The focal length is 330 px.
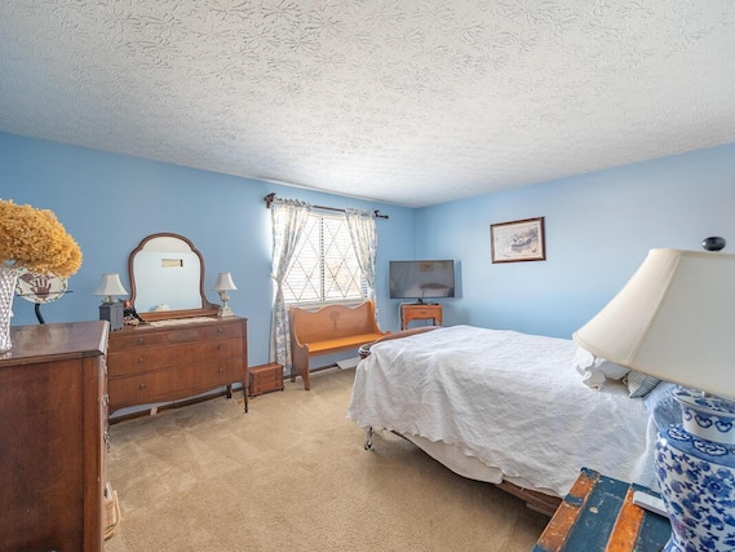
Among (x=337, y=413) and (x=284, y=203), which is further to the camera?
(x=284, y=203)

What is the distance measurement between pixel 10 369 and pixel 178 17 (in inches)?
58.9

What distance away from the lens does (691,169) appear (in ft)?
10.9

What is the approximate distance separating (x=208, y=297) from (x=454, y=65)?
316cm

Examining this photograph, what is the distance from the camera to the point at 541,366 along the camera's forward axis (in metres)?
2.02

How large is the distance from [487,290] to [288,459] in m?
3.64

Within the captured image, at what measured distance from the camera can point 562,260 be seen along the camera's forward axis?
416 cm

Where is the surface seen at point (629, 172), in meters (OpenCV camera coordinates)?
(2.88, -1.13, 3.65)

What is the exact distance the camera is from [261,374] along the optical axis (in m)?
3.60

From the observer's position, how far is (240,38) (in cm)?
156

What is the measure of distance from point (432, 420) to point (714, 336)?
174cm

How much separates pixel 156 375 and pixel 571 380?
10.0 feet

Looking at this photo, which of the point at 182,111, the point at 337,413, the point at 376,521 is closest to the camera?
the point at 376,521

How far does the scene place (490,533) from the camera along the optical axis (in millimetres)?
1687

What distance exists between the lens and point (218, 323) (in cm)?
312

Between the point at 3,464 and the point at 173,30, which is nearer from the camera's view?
the point at 3,464

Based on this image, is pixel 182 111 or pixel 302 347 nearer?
pixel 182 111

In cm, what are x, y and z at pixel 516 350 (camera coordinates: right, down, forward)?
(108, 55, 242)

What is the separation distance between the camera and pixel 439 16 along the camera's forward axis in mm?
1444

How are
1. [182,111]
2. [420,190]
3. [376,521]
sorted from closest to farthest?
[376,521], [182,111], [420,190]

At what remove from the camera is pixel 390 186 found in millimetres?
4314

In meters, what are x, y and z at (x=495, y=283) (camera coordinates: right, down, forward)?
(1.86, 0.12, 4.82)

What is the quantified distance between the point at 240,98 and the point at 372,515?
2604 millimetres
